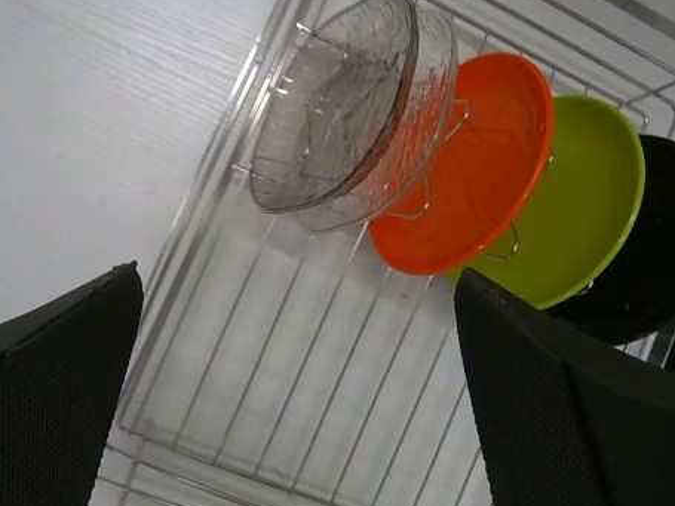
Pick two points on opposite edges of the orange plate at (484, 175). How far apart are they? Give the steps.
True span ≈ 13.9 cm
Opposite edges: (413, 273), (532, 65)
Span in pixels = √((532 - 413)² + (273 - 65)²) = 240 px
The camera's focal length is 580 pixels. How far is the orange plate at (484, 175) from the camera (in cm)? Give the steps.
Distance from the camera = focal length × true span / span in pixels = 580 × 13.9 / 240 = 33.6 cm
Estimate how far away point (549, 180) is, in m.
0.368
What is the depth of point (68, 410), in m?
0.106
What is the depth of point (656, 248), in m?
0.349
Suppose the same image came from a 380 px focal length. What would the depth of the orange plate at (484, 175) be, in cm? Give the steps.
Distance from the camera = focal length × true span / span in pixels = 380 × 13.9 / 240 = 22.0 cm
